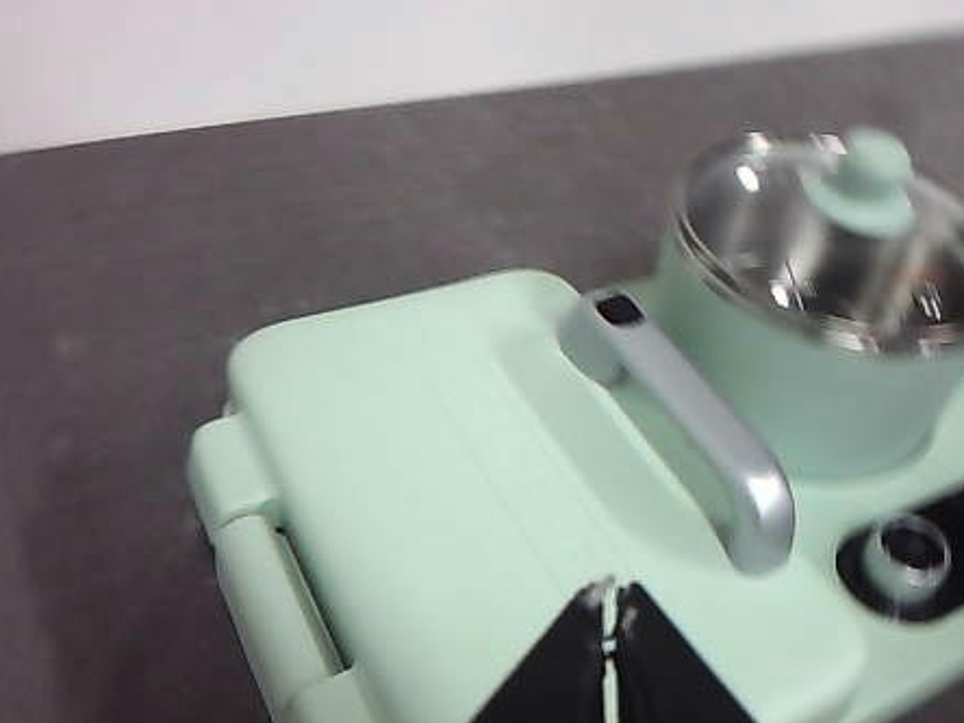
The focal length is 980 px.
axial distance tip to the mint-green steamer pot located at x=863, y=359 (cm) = 26.6
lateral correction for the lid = right
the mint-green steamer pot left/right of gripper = right
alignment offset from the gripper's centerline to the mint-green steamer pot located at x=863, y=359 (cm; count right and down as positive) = 9.9, 5.9
